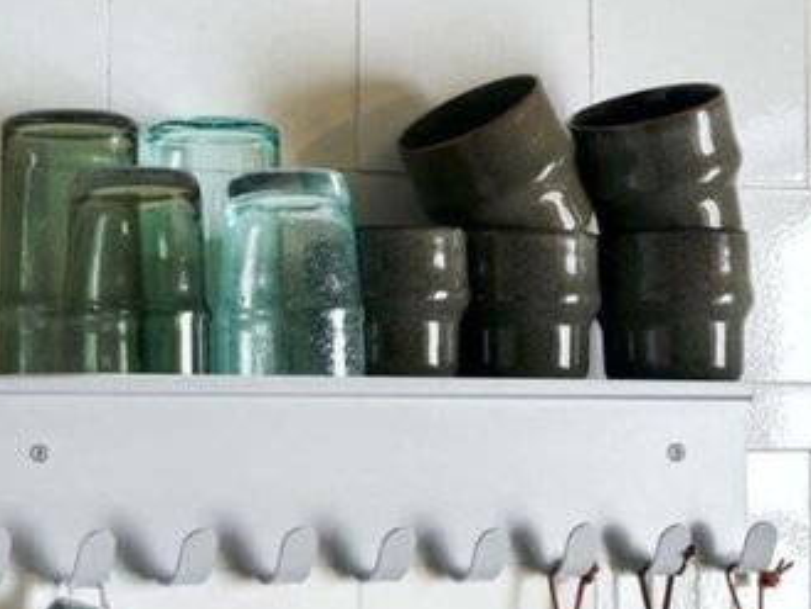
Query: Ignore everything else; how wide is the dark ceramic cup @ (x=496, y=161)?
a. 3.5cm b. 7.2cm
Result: b
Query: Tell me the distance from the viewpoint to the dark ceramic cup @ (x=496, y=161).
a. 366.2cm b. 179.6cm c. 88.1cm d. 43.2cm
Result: b
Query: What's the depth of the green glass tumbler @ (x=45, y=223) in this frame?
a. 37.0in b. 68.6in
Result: b
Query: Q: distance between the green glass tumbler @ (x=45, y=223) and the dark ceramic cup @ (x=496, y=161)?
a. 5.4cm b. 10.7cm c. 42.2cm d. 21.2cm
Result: d
